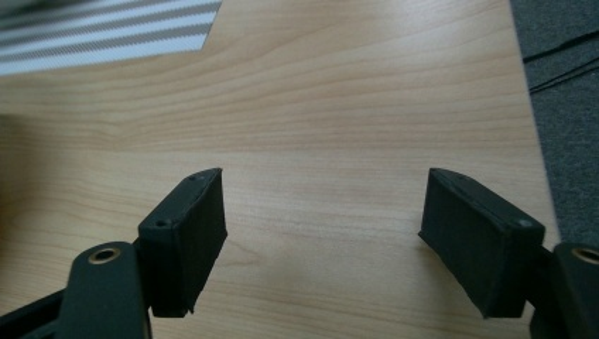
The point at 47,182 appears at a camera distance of 18.1 cm.
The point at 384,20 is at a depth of 16.9 cm.
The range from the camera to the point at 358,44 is 16.6 cm.
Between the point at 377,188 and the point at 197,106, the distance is 11.3 cm.
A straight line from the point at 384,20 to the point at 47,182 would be 21.7 cm long.
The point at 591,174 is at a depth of 64.7 cm.
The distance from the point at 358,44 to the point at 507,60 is 7.1 cm.
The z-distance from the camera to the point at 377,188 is 12.6 cm.
